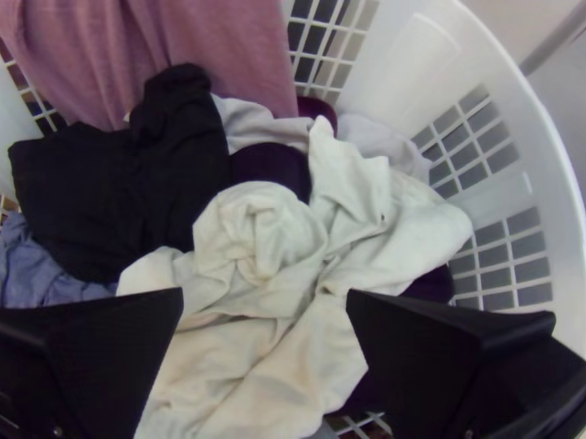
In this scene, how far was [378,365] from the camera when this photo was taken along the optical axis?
82 mm

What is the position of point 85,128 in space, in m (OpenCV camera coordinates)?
(-0.200, -0.092, 0.209)

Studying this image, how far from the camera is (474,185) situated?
0.22 metres

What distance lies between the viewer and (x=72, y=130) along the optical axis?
0.20 meters

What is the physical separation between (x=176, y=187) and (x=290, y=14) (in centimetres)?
17.8

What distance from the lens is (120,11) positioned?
0.14 meters

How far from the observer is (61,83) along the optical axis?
0.17 meters

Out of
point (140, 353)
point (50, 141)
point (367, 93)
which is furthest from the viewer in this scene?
point (367, 93)

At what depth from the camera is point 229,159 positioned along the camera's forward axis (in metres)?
0.22

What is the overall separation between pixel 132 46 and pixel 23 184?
17.7cm

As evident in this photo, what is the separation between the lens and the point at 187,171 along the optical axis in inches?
8.02

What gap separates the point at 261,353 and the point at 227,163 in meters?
0.14

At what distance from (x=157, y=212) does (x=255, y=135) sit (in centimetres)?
10.7

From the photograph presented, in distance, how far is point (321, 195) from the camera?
8.68 inches

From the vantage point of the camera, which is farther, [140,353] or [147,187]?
[147,187]

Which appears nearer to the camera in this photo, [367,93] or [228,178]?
[228,178]

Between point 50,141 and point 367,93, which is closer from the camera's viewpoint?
point 50,141

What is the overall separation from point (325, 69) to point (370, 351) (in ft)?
0.87

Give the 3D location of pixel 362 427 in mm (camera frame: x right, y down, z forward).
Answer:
(68, 185, 197)

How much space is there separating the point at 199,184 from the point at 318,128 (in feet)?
0.36

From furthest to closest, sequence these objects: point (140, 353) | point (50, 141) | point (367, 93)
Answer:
point (367, 93)
point (50, 141)
point (140, 353)

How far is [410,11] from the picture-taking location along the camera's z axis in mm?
200

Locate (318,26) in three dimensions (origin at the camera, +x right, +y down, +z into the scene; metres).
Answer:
(0.028, -0.175, 0.210)
